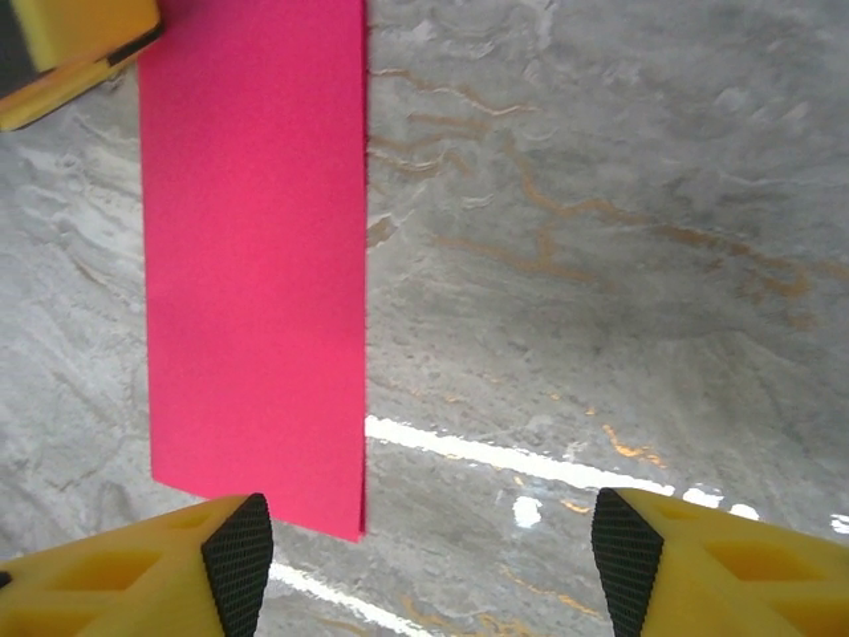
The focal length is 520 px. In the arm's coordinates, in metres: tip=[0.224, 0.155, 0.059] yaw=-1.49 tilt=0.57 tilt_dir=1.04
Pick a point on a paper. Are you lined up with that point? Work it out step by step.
Paper: at (255, 85)
Where the gripper would land: (517, 431)
Gap right in the image ~ -0.081 m
Gap up in the image ~ 0.099 m
Image right, in the arm's axes = (cos(yaw), sin(yaw)) = (cos(-1.49), sin(-1.49)) = (0.081, -0.997)
Image up, in the arm's axes = (-sin(yaw), cos(yaw)) = (0.997, 0.081)
Move = gap right * image right + gap up * image up = -0.081 * (0.081, -0.997) + 0.099 * (0.997, 0.081) = (0.092, 0.089) m
Goal = tip + move = (0.224, 0.155) + (0.092, 0.089) = (0.316, 0.244) m
Distance to move = sqrt(0.092**2 + 0.089**2) = 0.128 m
Lined up (within 0.02 m)? 0.128 >= 0.02, so no
